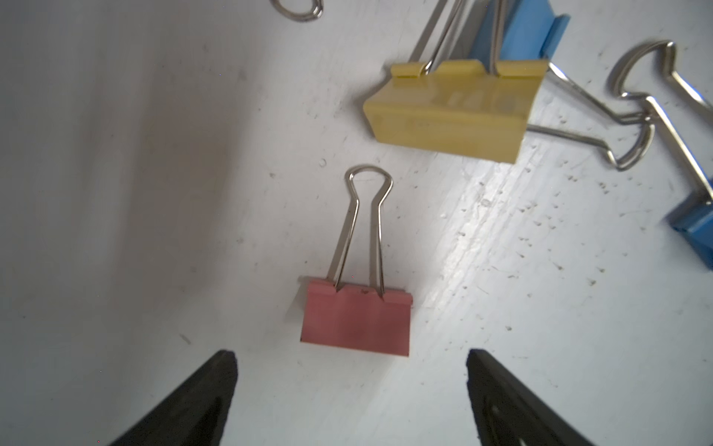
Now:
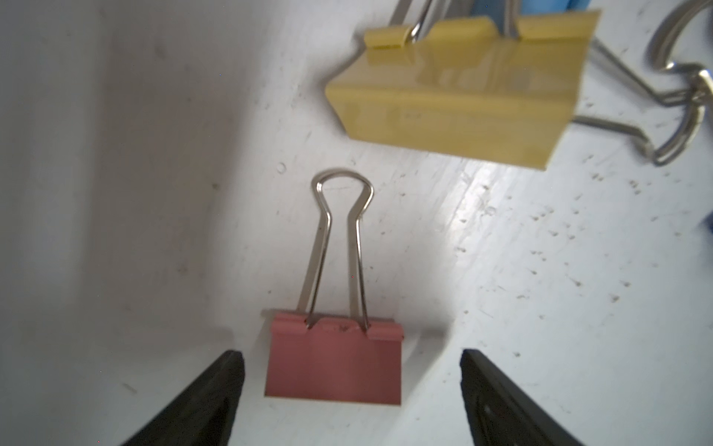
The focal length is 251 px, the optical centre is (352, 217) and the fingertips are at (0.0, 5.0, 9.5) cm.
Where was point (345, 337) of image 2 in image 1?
[365, 299]
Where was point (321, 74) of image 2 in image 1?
[357, 94]
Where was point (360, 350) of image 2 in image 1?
[376, 310]
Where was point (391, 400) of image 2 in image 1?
[401, 352]
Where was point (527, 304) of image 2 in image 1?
[517, 283]
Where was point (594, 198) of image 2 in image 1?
[570, 195]
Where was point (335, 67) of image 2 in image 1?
[368, 89]
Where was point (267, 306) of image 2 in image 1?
[303, 274]
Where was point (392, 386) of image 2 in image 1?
[402, 341]
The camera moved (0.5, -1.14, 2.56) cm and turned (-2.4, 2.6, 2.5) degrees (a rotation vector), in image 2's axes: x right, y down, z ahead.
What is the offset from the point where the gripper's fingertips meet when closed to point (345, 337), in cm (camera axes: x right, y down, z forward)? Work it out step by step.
Same point in image 1: (365, 299)
Lens distortion: small
With the camera's turn undone = (365, 299) rotated by (2.4, -2.6, -2.5) degrees = (357, 287)
Disparity in y = 287 - 337 = -50 px
Pixels from centre = 287 - 217 = 70 px
Depth = (focal length × move down - pixels from centre × move ahead) / disparity = (251 × (-1.14) - 70 × 2.56) / (-50) = (-286.14 - 179.2) / (-50) = -465.34 / (-50) = 9.3 cm
Right of the camera ≈ -0.2 cm
Down from the camera ≈ 4.2 cm
From the fingertips = (right, down, depth) - fingertips = (-0.2, 4.2, 9.3) - (0.0, 5.0, 9.5) = (-0.2, -0.8, -0.2) cm
Is that point where the fingertips would close? yes
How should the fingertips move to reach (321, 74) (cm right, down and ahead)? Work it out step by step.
Same point in image 1: (357, 94)
Lens distortion: small
With the camera's turn undone = (357, 94) rotated by (2.4, -2.6, -2.5) degrees = (340, 81)
Disparity in x = 340 - 321 = 19 px
Pixels from centre = 340 - 352 = -12 px
Depth = (focal length × move right - pixels from centre × move ahead) / disparity = (251 × 0.5 - (-12) × 2.56) / 19 = (125.5 - (-30.72)) / 19 = 156.22 / 19 = 8.2 cm
Right of the camera ≈ -1.0 cm
Down from the camera ≈ -4.4 cm
From the fingertips = (right, down, depth) - fingertips = (-1.0, -4.4, 8.2) - (0.0, 5.0, 9.5) = (-1.0, -9.4, -1.3) cm
Is that point where the fingertips would close? no
